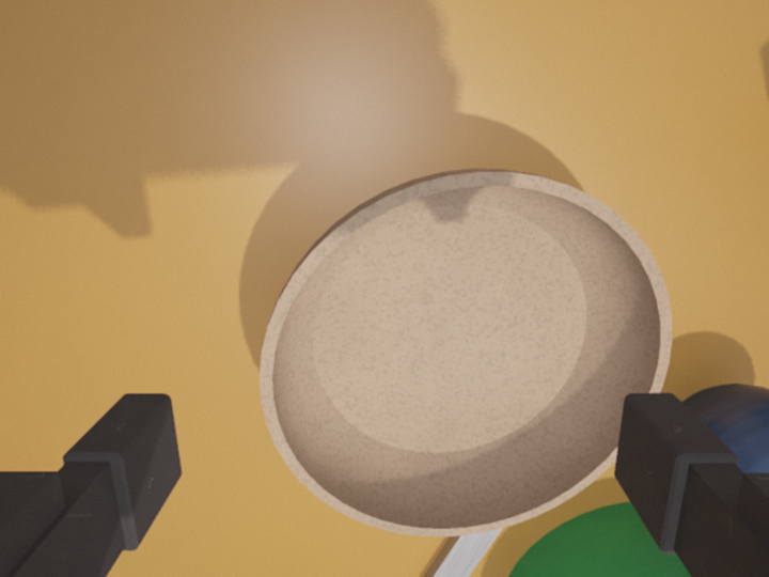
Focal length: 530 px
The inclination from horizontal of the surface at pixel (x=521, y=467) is 62°.
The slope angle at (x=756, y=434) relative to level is 63°.
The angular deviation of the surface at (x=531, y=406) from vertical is 90°.
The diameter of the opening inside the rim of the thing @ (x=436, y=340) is 12 centimetres.
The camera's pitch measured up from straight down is 24°.
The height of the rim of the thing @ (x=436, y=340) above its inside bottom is 3 centimetres.
